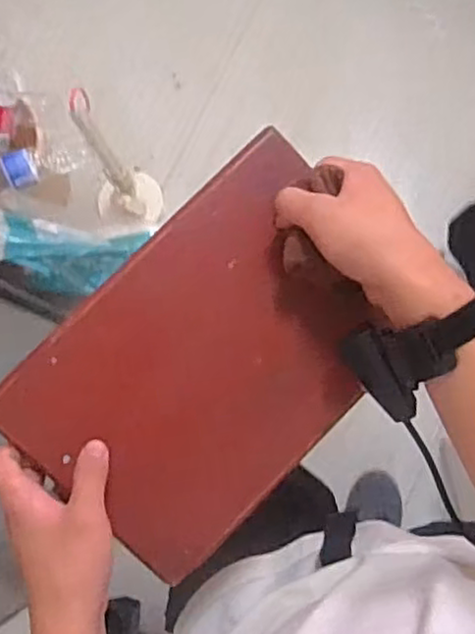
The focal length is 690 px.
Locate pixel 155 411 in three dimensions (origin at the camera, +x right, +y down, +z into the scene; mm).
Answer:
(-60, 70, 509)

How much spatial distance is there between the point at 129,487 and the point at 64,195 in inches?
43.42

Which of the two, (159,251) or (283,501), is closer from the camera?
(159,251)

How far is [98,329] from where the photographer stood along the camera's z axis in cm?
49.6

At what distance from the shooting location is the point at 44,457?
481mm

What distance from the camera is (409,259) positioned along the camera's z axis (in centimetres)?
42.5

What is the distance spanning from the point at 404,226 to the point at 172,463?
0.237 m

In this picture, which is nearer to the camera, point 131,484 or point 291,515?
point 131,484

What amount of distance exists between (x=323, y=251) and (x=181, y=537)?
0.232 m

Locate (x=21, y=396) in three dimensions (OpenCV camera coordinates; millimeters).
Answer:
(-147, 55, 476)

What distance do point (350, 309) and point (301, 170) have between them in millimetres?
107

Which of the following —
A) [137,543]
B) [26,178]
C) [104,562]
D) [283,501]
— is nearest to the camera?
[104,562]

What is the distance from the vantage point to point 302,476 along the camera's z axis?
0.939 metres

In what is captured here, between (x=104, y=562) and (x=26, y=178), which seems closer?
(x=104, y=562)

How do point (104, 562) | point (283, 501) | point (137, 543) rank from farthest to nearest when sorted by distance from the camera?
point (283, 501) > point (137, 543) > point (104, 562)

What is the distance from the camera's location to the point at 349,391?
1.688 ft

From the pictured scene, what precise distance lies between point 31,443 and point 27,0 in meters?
1.370

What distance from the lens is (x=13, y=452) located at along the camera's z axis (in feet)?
1.555

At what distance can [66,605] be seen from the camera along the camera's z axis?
42.0cm

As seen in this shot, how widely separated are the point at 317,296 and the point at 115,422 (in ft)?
0.568

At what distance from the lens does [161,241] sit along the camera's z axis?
1.652 feet

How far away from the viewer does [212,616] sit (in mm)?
593

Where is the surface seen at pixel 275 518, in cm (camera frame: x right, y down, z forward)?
(4.9, 26.1, 88.2)
